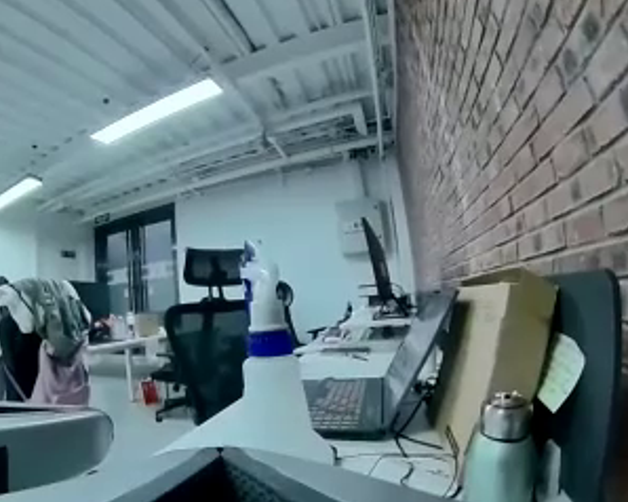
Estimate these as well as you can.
how far away is pixel <376, 382> from pixel <135, 104>
Give it in meters. Roughly is fine.
=> Approx. 2.6m
What's the depth to pixel <186, 418> (meters)? Roughly is fine.
=> Approx. 2.3m
Give me the depth of pixel <430, 131>. Give it in meters. Roughly is fine.
=> Approx. 1.5m
How much distance separates the camera from pixel <9, 102> (meters)? Roughly is fine.
=> Approx. 1.6m
Relative to the camera, is pixel <121, 279> nearer than pixel <376, 382>?
=> Nope
How far is pixel <121, 279> away from pixel <9, 102> (meters)? Roughly is fine.
=> Approx. 2.4m
